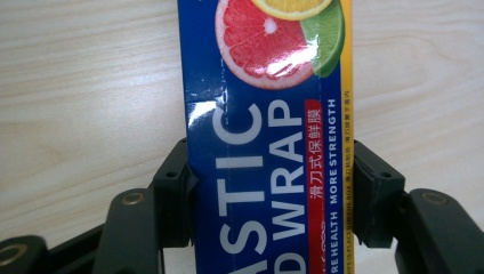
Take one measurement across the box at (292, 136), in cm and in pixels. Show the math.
Actual size ≈ 5.1 cm
Opposite edges: (187, 137), (351, 136)
Size in the image = √((351 - 187)² + (137 - 136)²) = 164 px
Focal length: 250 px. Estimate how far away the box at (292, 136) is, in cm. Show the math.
Distance from the camera = focal length × actual size / size in the image = 250 × 5.1 / 164 = 7.8 cm
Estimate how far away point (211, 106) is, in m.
0.075
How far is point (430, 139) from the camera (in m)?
0.146
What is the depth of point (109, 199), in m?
0.121
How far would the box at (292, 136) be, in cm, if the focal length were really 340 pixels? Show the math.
Distance from the camera = focal length × actual size / size in the image = 340 × 5.1 / 164 = 10.6 cm
